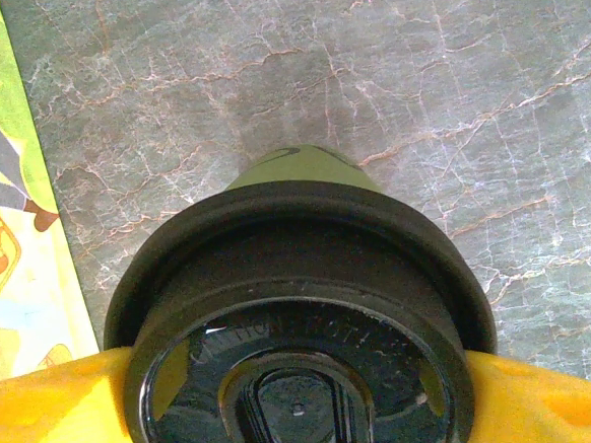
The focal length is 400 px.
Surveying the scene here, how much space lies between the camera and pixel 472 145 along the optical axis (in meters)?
0.176

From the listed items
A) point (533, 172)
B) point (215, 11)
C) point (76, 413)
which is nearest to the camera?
point (76, 413)

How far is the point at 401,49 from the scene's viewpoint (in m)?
0.162

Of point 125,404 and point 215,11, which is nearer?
point 125,404

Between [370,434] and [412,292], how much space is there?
35 millimetres

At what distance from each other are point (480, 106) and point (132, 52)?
151 mm

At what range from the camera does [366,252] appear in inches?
3.10

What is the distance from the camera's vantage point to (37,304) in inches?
7.27

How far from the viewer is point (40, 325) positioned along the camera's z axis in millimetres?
186

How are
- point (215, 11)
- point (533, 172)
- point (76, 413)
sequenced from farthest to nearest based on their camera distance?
point (533, 172) → point (215, 11) → point (76, 413)

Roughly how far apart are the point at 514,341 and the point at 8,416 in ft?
0.752

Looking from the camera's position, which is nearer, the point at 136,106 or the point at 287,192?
the point at 287,192

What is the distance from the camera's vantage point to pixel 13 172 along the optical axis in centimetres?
17.2

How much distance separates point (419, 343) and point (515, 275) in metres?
0.156

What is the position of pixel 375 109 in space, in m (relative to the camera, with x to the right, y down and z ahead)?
(0.035, -0.049, 0.172)

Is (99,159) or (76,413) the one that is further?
(99,159)

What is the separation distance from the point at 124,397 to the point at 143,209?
0.130 metres

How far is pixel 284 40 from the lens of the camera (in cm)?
16.3

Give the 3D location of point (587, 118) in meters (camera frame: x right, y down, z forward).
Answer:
(0.127, -0.045, 0.170)

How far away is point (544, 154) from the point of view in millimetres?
177

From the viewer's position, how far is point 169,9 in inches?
6.29

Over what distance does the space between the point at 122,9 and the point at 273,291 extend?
15.0cm

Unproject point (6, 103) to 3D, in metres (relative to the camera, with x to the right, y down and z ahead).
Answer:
(-0.122, -0.050, 0.167)
